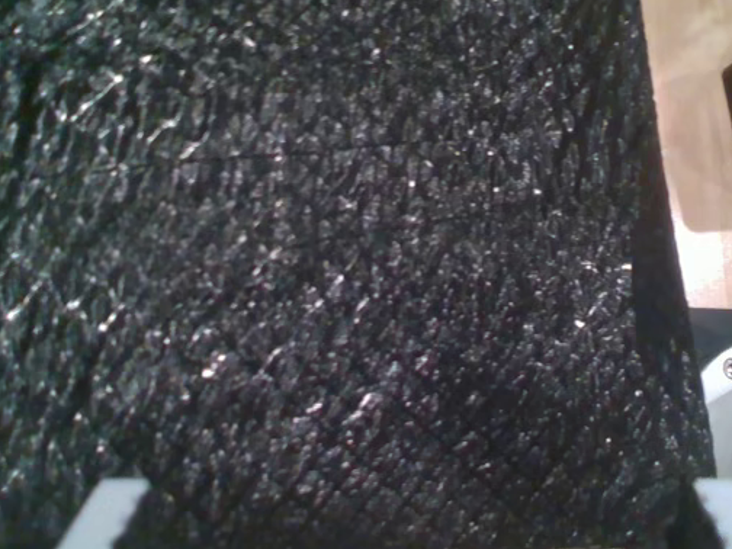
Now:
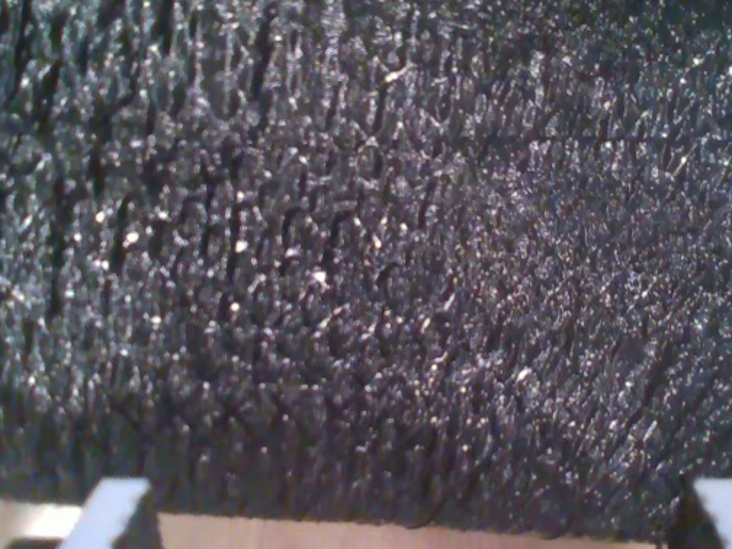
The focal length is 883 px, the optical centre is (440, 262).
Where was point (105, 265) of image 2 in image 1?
out of view
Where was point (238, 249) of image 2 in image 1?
out of view
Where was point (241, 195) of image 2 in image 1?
out of view
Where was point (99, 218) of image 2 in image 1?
out of view
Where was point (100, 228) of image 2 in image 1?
out of view
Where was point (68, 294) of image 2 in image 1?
out of view
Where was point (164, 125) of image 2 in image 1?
out of view
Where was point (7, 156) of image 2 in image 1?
out of view
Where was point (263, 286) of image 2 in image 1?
out of view
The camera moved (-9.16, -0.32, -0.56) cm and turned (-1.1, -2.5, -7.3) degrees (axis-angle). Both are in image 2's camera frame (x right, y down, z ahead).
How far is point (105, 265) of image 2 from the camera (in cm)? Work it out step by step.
Match in image 1: out of view, so can't triangulate
Depth ≈ 20.9 cm
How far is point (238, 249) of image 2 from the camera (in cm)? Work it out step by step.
Match in image 1: out of view, so can't triangulate
Depth ≈ 21.8 cm
